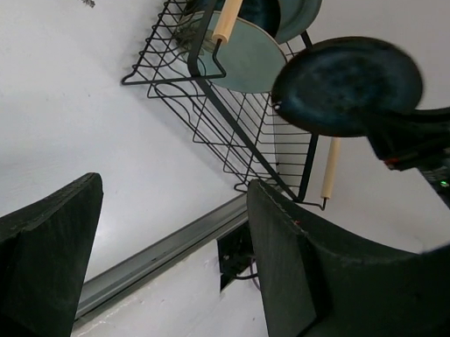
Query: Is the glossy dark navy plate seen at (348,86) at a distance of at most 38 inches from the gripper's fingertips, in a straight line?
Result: yes
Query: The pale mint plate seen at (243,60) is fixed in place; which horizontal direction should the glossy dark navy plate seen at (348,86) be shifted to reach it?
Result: left
